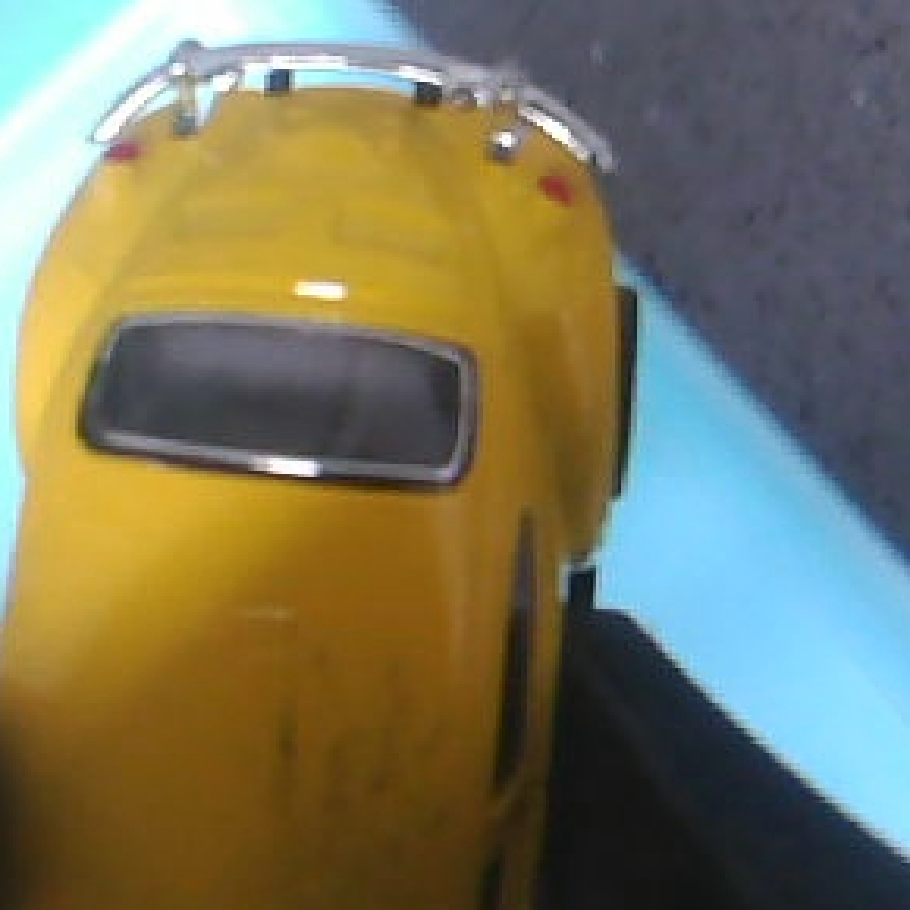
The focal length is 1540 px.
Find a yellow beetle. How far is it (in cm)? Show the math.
Location: (331, 324)
Endpoints: (6, 599), (557, 643)
Size in the image = √((557 − 6)² + (643 − 599)²) = 553 px
True size ≈ 3.5 cm
Depth = focal length × true size / size in the image = 1540 × 3.5 / 553 = 9.7 cm
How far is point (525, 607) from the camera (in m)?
0.097
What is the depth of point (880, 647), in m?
0.284
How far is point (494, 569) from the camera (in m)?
0.095
